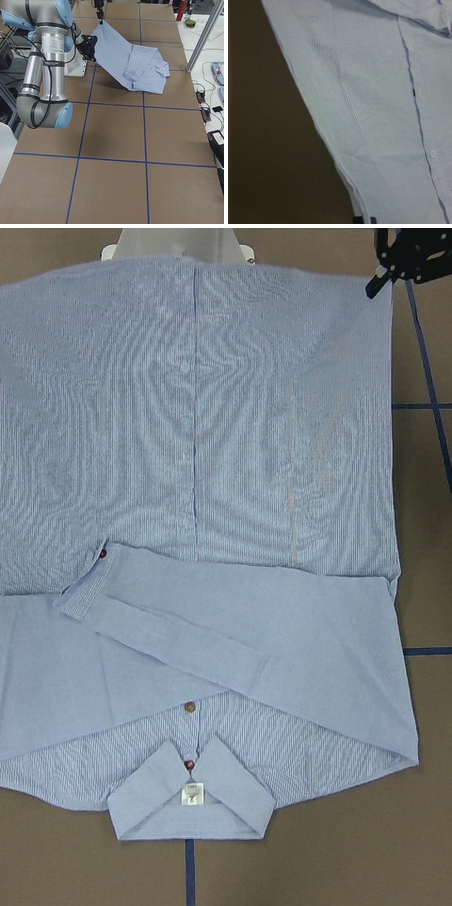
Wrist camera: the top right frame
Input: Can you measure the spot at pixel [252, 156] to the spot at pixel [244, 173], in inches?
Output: I get 0.9 in.
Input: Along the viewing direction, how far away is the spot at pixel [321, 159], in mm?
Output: It's roughly 342 mm from the lens.
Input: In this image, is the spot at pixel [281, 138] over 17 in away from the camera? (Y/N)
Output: N
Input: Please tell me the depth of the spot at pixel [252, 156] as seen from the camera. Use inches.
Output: 12.1 in from the camera.
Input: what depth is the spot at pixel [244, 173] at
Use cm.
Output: About 30.0 cm.
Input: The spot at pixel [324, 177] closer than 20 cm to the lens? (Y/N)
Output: N
